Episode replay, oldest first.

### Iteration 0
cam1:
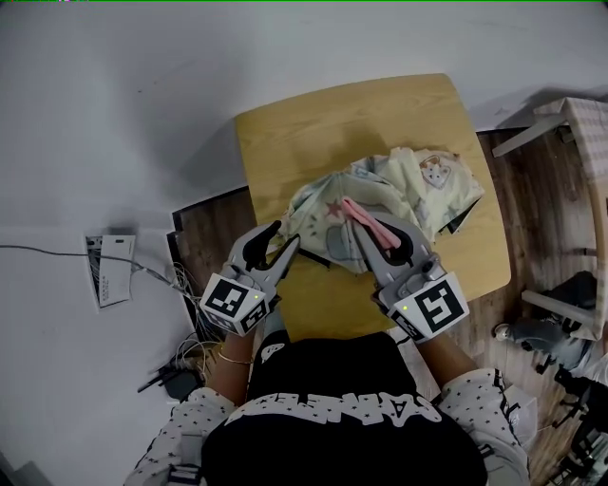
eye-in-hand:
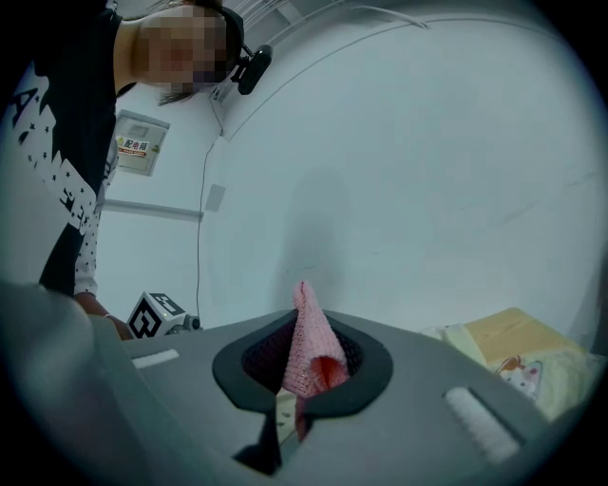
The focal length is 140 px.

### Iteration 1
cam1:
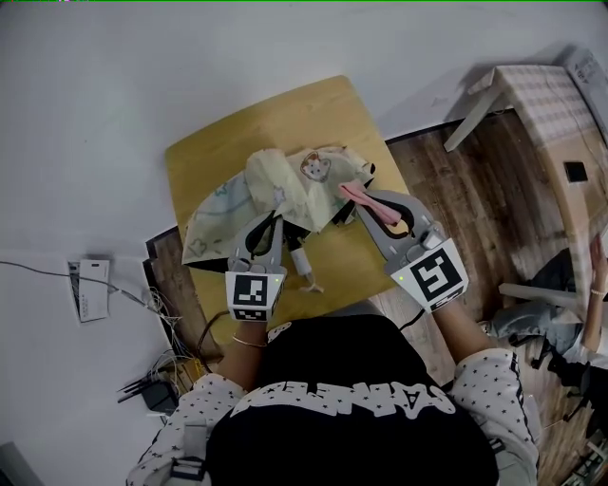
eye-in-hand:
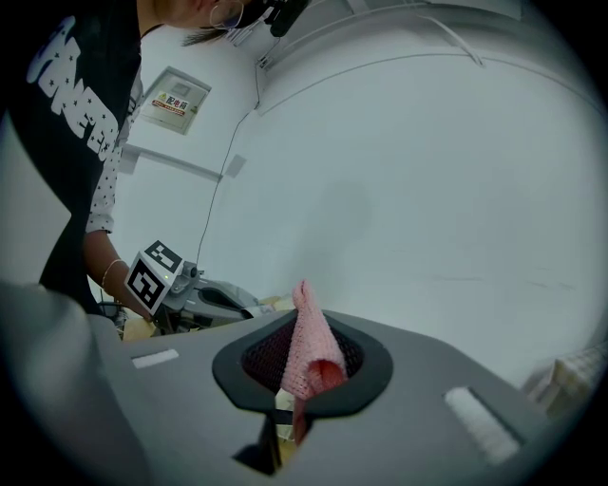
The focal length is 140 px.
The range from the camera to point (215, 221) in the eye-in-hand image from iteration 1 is 42.9 inches.
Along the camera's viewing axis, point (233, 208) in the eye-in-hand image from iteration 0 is 32.0 inches out.
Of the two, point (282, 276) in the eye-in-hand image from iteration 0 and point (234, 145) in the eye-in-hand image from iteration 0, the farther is point (234, 145) in the eye-in-hand image from iteration 0.
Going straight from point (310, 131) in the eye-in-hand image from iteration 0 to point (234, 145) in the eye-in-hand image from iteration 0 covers 28.3 inches.
